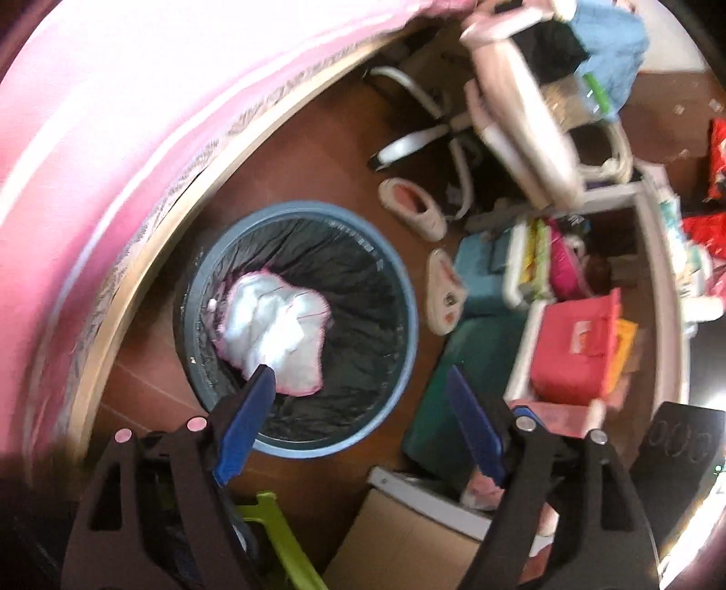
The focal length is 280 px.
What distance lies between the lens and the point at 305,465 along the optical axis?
570 millimetres

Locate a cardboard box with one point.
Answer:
(409, 540)

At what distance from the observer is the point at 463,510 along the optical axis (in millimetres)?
436

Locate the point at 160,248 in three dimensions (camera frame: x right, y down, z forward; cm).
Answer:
(-19.8, -4.7, 22.2)

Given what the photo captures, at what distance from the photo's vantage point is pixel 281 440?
0.828ft

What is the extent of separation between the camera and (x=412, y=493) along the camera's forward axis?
1.801ft

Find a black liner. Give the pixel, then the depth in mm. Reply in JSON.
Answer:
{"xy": [395, 282], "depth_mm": 353}

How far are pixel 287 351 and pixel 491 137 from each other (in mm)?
554

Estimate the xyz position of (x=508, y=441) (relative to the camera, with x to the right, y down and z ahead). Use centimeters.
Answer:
(4.5, 4.4, 6.7)

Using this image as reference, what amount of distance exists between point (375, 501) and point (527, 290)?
2.352 feet

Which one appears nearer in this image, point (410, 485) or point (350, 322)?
point (350, 322)

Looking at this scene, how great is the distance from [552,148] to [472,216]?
558 mm

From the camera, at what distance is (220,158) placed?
0.253 metres

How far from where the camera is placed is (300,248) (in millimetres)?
363

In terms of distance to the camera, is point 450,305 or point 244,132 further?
point 450,305

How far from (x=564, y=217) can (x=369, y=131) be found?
2.174 feet

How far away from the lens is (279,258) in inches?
15.38

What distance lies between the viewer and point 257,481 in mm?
494

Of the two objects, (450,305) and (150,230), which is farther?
(450,305)
